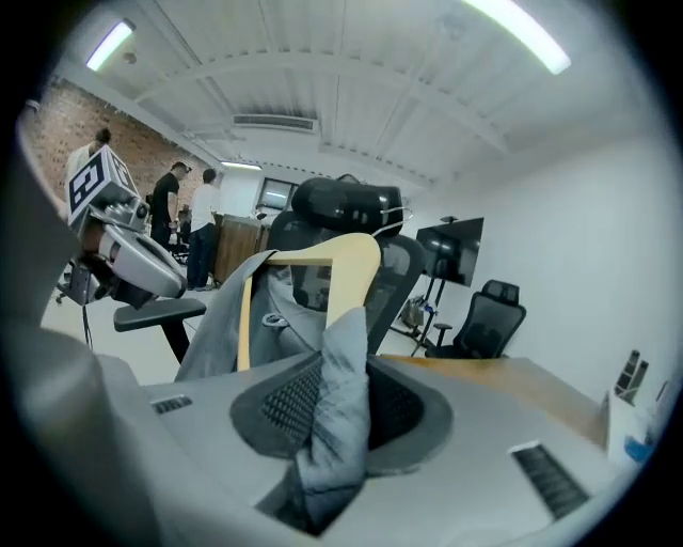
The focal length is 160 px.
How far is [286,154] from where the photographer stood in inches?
118.52

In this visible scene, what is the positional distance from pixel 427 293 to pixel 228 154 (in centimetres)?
528.4

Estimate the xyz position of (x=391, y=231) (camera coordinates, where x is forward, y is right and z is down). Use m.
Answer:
(0.412, 0.126, -0.108)

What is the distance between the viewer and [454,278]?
1470 mm

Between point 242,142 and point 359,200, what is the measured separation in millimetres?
3506

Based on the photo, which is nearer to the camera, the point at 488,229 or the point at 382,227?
the point at 382,227

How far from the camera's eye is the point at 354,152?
254.5 centimetres

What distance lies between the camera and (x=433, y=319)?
2.032m

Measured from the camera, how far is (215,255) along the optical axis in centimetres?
175.9

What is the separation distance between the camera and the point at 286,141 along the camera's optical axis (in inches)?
83.43

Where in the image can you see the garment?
(343, 406)

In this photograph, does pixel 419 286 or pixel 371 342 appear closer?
pixel 371 342

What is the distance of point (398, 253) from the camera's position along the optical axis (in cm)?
41.2

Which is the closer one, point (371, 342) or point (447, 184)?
point (371, 342)

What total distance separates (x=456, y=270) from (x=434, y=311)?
56.0 centimetres

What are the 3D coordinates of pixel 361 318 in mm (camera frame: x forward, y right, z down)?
(103, 12, 31)

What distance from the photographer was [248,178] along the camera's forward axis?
3705mm

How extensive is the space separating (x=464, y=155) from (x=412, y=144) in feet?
2.587
